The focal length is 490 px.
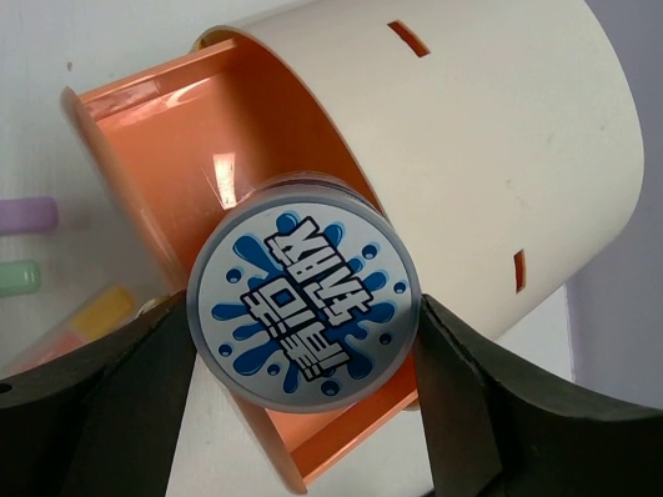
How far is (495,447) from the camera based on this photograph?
7.7cm

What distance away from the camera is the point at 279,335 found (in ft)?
0.431

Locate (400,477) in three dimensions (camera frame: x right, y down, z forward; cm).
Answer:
(6.5, 21.7, 46.0)

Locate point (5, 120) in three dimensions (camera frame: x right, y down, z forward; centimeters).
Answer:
(-24.1, -9.5, 35.5)

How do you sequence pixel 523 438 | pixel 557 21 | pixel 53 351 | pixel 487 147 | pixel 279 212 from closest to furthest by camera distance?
1. pixel 523 438
2. pixel 279 212
3. pixel 487 147
4. pixel 557 21
5. pixel 53 351

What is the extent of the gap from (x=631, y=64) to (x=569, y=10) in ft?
1.050

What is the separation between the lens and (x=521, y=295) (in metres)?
0.235

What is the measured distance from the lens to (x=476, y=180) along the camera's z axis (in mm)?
201

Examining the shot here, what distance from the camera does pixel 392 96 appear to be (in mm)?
191

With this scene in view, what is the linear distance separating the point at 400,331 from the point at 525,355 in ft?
1.480

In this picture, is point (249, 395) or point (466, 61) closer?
point (249, 395)

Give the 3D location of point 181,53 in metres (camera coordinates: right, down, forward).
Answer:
(-0.126, -0.164, 0.408)

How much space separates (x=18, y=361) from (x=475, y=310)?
0.321 metres

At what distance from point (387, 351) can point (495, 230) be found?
0.322ft

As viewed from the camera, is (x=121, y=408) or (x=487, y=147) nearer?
(x=121, y=408)

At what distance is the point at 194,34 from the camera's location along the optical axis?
1.355 ft

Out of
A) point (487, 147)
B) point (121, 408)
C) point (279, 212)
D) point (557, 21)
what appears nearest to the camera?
point (121, 408)

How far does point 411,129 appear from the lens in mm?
190

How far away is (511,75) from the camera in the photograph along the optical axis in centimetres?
21.3

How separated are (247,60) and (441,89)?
0.290 ft

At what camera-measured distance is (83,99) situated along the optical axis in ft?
0.623

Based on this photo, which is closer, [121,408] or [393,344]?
[121,408]

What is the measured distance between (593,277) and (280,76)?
45.8cm
